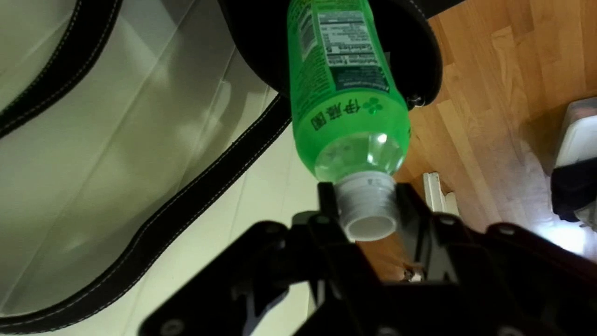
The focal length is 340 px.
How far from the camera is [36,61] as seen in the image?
28.0 centimetres

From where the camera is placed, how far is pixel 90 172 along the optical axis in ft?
0.976

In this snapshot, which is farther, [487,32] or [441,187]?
[441,187]

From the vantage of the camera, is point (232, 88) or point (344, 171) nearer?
point (344, 171)

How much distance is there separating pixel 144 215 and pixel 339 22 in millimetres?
253

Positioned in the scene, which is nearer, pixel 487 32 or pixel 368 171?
pixel 368 171

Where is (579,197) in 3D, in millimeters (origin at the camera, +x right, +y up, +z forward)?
(1006, -101, 1240)

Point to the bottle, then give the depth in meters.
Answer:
[345,84], 0.173 meters

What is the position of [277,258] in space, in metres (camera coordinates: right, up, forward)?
(-0.008, -0.030, 0.113)

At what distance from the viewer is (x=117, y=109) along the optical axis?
13.13 inches

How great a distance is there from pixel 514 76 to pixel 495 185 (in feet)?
1.969

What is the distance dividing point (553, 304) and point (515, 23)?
3.782ft

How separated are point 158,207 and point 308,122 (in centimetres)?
23.6

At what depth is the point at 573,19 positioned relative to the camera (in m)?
0.975

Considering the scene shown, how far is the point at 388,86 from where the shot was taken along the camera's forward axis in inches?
6.84

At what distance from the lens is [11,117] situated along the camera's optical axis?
0.241m

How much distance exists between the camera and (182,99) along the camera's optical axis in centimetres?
41.0

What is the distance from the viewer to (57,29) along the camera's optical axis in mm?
301
